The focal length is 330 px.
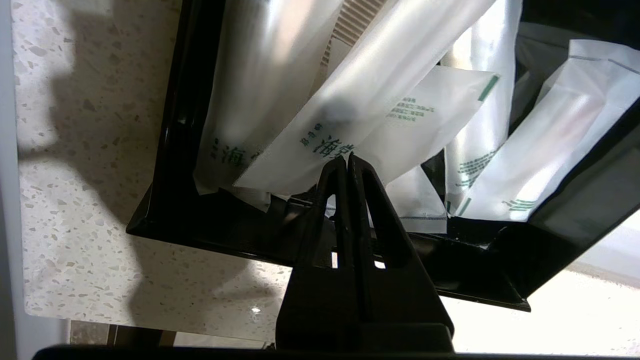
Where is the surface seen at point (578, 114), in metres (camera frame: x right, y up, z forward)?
(0.107, 0.029, 0.133)

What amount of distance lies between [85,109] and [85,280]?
108 mm

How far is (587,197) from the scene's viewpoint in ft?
0.54

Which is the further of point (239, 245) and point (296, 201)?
point (296, 201)

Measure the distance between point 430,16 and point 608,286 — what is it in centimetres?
31.3

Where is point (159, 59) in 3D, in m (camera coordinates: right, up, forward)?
(-0.065, 0.051, 0.132)

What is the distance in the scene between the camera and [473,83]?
4.44 inches

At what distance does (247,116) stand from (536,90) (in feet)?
0.41

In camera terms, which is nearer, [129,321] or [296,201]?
[296,201]

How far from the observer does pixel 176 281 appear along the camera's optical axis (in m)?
0.20

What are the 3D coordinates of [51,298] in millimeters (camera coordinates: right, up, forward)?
(-160, -67, 193)

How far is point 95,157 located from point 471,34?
0.17 meters

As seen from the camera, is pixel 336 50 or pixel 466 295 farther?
pixel 466 295

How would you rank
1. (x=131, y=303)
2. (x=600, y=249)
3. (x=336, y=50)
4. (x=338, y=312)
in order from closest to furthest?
(x=338, y=312) → (x=336, y=50) → (x=131, y=303) → (x=600, y=249)

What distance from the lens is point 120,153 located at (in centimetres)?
15.1

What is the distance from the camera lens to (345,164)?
0.407ft

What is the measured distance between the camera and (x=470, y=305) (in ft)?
0.85

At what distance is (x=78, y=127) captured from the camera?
14.2 centimetres

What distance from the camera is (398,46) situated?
9.9cm

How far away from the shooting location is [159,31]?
0.415ft

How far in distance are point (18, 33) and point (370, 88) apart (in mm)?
132

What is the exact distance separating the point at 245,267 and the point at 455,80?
155 mm

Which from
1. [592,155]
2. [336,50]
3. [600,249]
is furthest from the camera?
[600,249]
